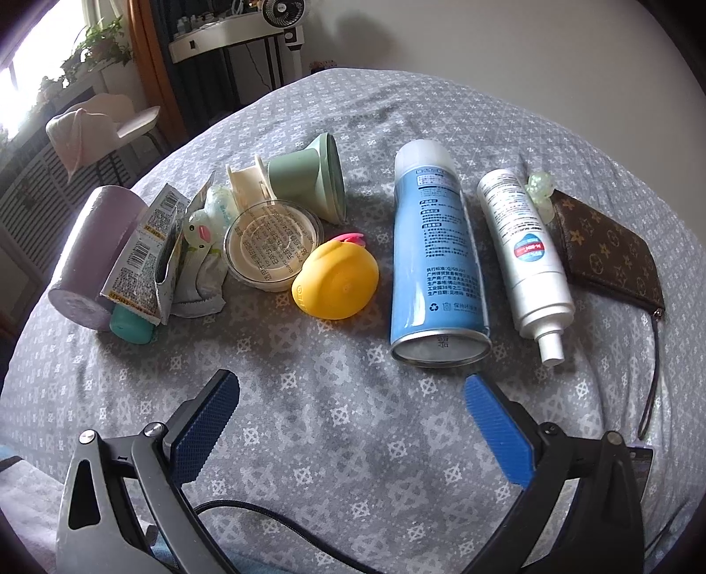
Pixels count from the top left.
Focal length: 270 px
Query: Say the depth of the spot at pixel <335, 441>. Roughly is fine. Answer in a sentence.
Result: The photo places the spot at pixel <335, 441> at a depth of 11cm.
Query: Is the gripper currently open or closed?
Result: The gripper is open.
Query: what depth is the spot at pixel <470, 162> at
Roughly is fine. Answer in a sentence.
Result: From the lens, the spot at pixel <470, 162> is about 22cm away.
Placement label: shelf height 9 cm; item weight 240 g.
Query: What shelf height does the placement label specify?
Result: 9 cm
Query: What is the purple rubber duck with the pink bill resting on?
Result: The rubber duck with the pink bill is yellow rather than purple, and it rests on a grey patterned cloth.
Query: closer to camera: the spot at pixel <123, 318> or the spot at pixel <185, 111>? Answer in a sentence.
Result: Of the spot at pixel <123, 318> and the spot at pixel <185, 111>, nearest the camera position is the spot at pixel <123, 318>.
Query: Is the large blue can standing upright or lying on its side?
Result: The blue can is lying on its side.
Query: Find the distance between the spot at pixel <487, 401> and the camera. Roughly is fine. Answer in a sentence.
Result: The spot at pixel <487, 401> lies at roughly 8cm from the camera.
